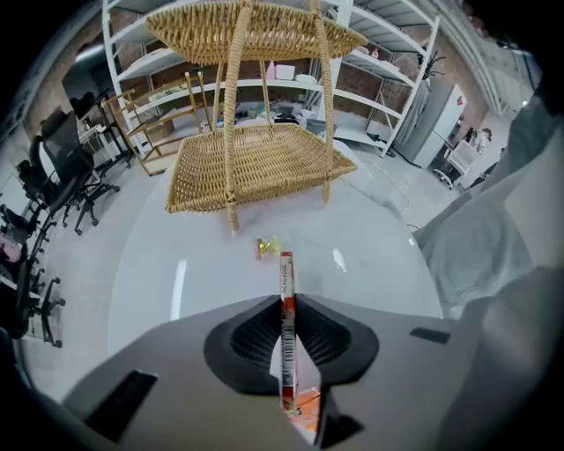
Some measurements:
**From the camera, how far is the small gold-wrapped sweet seen at (266,248) in millimetres? Use a full sentence.**
The depth of the small gold-wrapped sweet seen at (266,248) is 144 mm.

**How far from the basket seen at (255,162) is the small gold-wrapped sweet seen at (266,248) in millimetres? Use a full sentence.**
The small gold-wrapped sweet seen at (266,248) and the basket seen at (255,162) sit about 163 mm from each other.

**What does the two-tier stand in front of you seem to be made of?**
It seems to be made of woven wicker or a similar material.

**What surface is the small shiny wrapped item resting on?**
A glossy white tabletop

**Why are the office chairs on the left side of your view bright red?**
The office chairs on the left are not bright red; they are black.

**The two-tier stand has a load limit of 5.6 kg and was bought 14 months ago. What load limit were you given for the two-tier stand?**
The load limit given for the stand is 5.6 kg.

